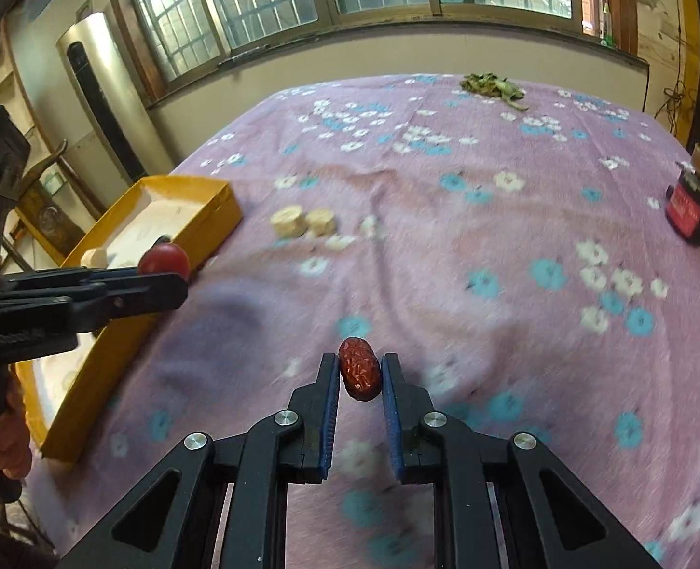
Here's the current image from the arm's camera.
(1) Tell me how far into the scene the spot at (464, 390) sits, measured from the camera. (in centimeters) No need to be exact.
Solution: approx. 13 cm
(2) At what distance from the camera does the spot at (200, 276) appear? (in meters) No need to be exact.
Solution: approx. 0.23 m
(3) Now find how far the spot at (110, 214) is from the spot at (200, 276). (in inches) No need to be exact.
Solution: approx. 10 in
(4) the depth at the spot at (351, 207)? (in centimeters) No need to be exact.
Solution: approx. 24 cm
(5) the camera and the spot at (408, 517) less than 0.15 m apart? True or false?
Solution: true
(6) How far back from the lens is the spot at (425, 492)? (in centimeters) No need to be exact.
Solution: approx. 11 cm
